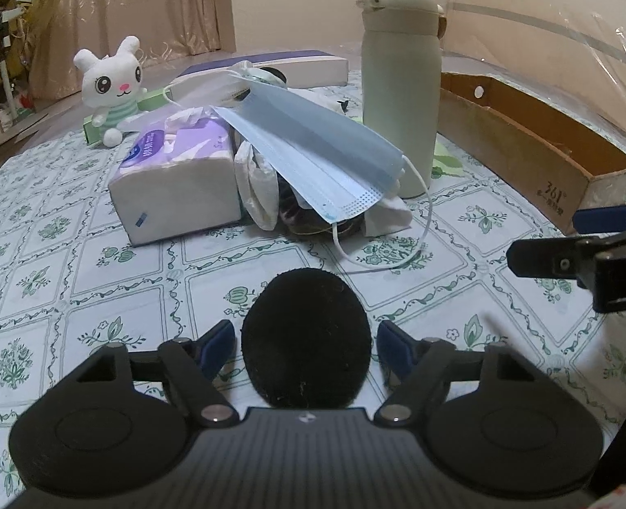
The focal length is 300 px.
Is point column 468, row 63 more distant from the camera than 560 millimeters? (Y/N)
Y.
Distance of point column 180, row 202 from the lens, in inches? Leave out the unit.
8.2
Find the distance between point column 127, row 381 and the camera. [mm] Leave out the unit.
67
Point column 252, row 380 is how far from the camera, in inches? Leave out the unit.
5.2
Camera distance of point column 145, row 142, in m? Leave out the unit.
0.202
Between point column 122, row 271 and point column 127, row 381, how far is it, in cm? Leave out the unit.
16.3
